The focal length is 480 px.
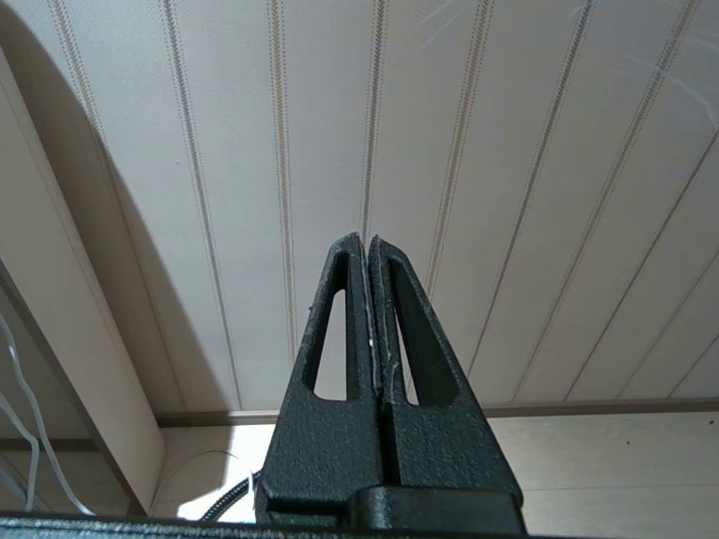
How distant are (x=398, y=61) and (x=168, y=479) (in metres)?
0.938

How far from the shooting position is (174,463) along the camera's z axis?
1.037 m

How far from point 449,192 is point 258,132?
27.4 centimetres

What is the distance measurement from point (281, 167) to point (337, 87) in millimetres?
135

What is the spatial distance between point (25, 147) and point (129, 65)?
16.2 centimetres

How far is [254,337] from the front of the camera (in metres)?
0.913

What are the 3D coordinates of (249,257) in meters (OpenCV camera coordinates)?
(-0.179, -0.020, 0.777)

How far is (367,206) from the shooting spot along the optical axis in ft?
2.330

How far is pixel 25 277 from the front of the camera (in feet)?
1.783

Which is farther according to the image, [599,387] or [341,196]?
[599,387]

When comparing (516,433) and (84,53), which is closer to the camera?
(84,53)

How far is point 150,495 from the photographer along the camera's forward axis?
0.956 metres

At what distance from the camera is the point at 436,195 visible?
0.694 metres

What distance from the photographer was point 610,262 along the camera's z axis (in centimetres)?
76.5

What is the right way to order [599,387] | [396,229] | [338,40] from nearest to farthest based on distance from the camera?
[338,40] < [396,229] < [599,387]

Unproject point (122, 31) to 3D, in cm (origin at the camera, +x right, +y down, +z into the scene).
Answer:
(-27.4, -27.6, 54.2)

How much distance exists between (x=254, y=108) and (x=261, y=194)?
13.0 centimetres

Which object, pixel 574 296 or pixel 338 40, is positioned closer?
pixel 338 40

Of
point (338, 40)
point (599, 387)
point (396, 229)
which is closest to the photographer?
point (338, 40)

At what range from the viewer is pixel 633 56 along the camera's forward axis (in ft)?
1.856

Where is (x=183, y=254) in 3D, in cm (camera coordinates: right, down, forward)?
(-28.8, -2.4, 77.7)

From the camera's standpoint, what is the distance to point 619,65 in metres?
0.573

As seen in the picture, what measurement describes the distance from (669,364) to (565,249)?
364 millimetres
